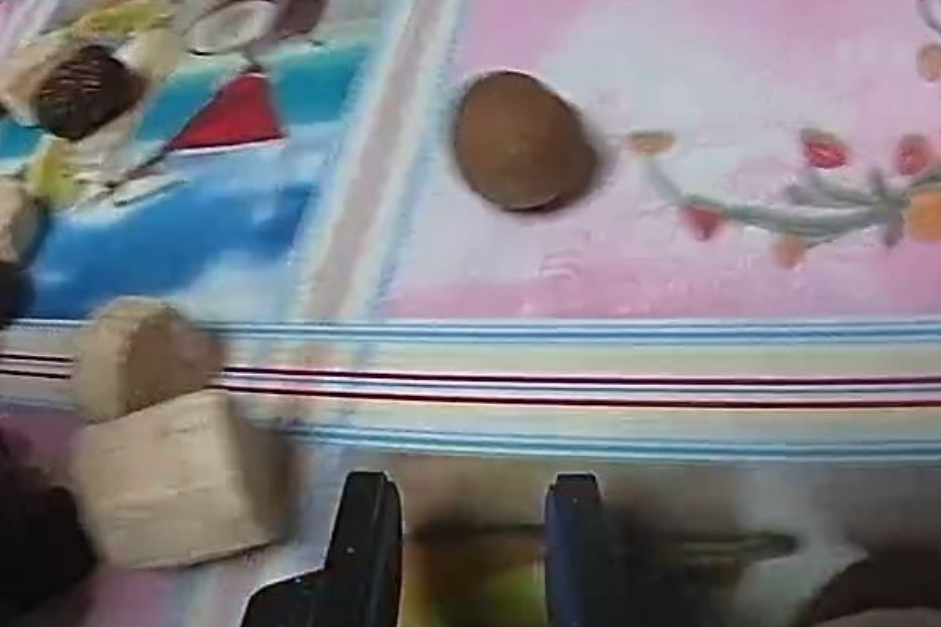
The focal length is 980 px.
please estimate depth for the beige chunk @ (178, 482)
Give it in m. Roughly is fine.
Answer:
From where the picture was taken, the beige chunk @ (178, 482) is about 0.13 m away.
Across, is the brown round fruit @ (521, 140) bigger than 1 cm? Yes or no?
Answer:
Yes
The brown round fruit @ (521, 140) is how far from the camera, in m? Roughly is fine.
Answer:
The distance between the lens and the brown round fruit @ (521, 140) is 0.16 m.
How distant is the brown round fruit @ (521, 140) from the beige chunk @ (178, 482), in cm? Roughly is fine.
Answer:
Measured in 3D, the distance from the beige chunk @ (178, 482) to the brown round fruit @ (521, 140) is 8 cm.
